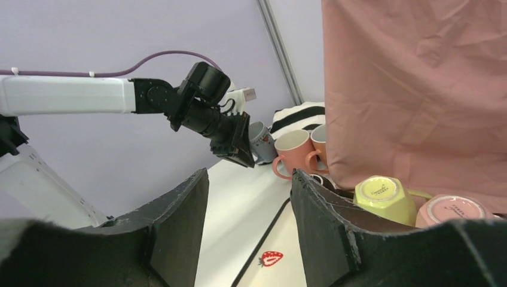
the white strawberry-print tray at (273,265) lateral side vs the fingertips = Right
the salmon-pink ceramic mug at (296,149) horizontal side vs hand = Right
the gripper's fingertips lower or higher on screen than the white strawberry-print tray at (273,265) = Higher
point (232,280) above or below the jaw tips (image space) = Below
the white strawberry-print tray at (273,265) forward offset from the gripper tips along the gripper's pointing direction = 1.3 in
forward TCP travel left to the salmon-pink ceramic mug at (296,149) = 9.9 in
